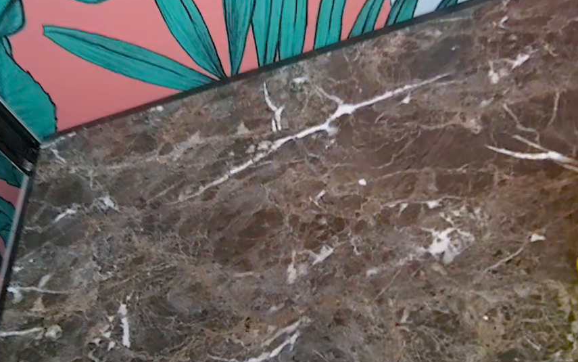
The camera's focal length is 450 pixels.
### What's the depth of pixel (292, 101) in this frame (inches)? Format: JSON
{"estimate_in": 18.9}

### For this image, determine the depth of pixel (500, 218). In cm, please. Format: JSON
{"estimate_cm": 35.0}

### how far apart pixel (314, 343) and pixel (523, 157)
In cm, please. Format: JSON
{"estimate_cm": 21.8}

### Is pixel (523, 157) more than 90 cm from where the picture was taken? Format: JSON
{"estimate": false}

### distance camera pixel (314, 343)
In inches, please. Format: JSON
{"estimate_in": 12.9}

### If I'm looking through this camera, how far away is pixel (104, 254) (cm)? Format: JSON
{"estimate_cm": 42.1}

